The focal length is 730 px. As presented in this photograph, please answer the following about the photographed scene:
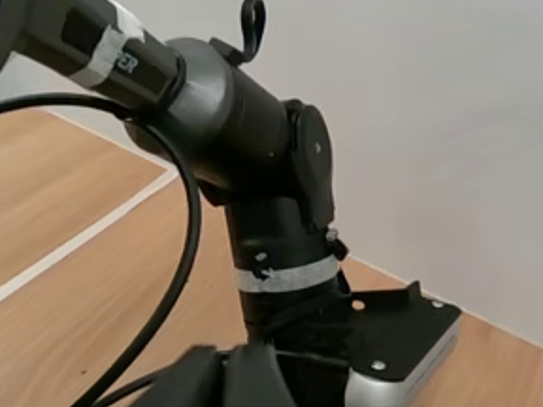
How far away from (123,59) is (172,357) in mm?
303

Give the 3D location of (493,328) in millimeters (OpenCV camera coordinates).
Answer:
(185, 105, 604)

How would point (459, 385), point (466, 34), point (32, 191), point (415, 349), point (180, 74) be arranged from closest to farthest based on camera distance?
point (180, 74) → point (415, 349) → point (466, 34) → point (459, 385) → point (32, 191)

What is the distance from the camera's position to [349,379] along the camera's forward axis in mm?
364

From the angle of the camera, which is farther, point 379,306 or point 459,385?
point 459,385

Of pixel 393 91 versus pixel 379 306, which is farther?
pixel 393 91

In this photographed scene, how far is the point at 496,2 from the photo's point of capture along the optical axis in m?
0.479

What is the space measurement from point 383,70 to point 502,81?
9.3cm

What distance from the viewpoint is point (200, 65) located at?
0.350 m

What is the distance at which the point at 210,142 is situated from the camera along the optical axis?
1.164 ft

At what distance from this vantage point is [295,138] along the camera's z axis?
40.3 cm

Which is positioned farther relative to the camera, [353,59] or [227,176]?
[353,59]

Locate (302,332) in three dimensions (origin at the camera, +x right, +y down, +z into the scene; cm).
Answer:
(1.8, 7.1, 40.7)

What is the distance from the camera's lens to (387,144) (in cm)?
58.4

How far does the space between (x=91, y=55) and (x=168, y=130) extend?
67 millimetres

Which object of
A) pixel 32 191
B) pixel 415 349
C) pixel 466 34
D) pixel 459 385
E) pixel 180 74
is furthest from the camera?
pixel 32 191

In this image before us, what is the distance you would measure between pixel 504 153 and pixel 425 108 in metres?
0.068

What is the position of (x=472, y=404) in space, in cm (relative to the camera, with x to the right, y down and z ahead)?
(15.0, 15.0, 54.1)

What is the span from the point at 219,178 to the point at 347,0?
222mm

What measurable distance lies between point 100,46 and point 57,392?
0.309 metres

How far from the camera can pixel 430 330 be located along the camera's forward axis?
40.8 centimetres

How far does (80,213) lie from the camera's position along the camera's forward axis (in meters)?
0.673

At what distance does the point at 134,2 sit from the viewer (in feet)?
2.168
